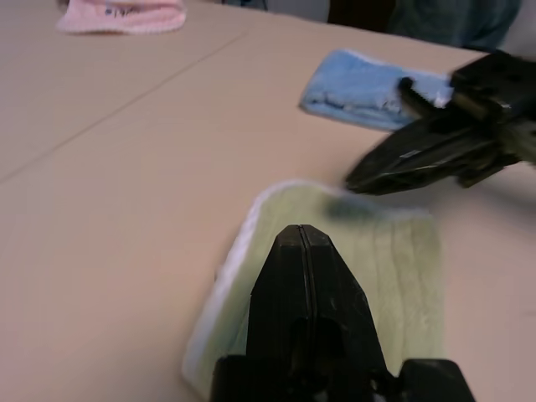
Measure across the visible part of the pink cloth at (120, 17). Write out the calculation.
Actual size ≈ 21.0 cm
Opposite edges: (63, 17), (185, 17)
Size in pixels = 185 - 63 = 122 px
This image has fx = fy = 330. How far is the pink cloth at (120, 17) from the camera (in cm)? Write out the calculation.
Depth = focal length * actual size / size in pixels = 330 * 21.0 / 122 = 56.8 cm
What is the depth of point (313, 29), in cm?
60.9
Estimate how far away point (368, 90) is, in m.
0.383
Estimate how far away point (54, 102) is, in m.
0.390
